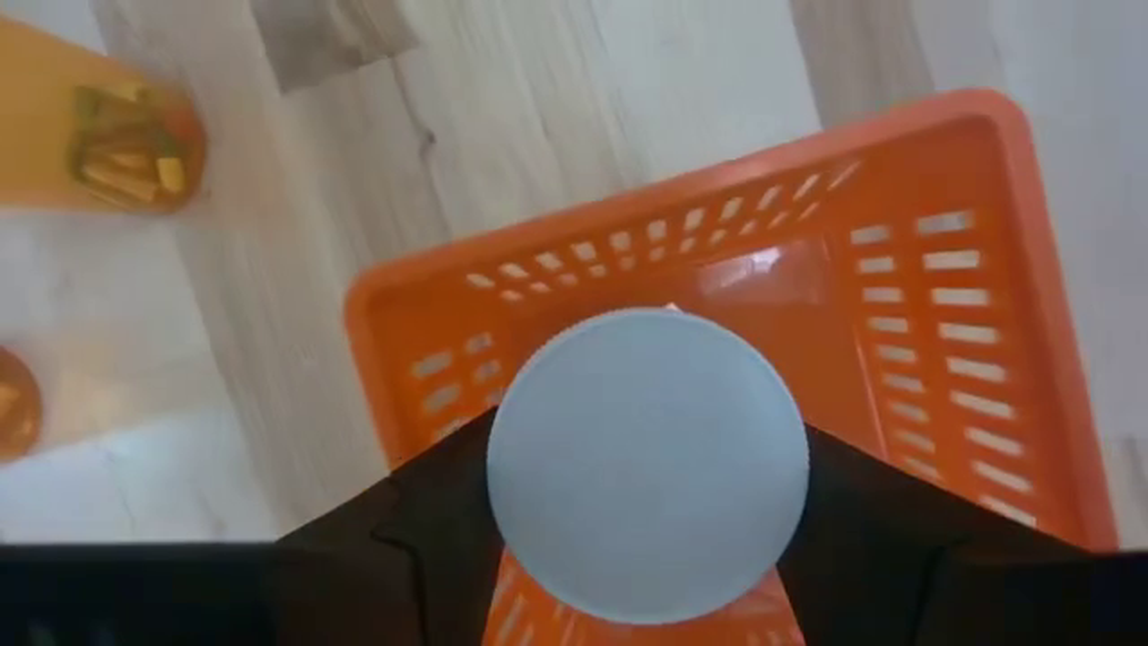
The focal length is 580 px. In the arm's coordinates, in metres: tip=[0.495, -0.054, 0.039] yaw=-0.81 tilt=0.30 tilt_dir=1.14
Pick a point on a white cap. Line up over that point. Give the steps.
White cap: at (648, 462)
Spot straight below the gripper: (632, 424)
Gap right in the image ≈ 0.003 m
Gap up in the image ≈ 0.003 m
Image right, in the arm's axes = (cos(yaw), sin(yaw)) = (cos(-0.81), sin(-0.81)) = (0.689, -0.724)
Image up, in the arm's axes = (-sin(yaw), cos(yaw)) = (0.724, 0.689)
Move = gap right × image right + gap up × image up = 0.003 × (0.689, -0.724) + 0.003 × (0.724, 0.689) = (0.004, 0.000) m
Goal = tip + move = (0.495, -0.054) + (0.004, 0.000) = (0.499, -0.054) m
Length of the move = √(0.004² + 0.000²) = 0.004 m
Already lined up (within 0.02 m)? 0.004 < 0.02, so yes
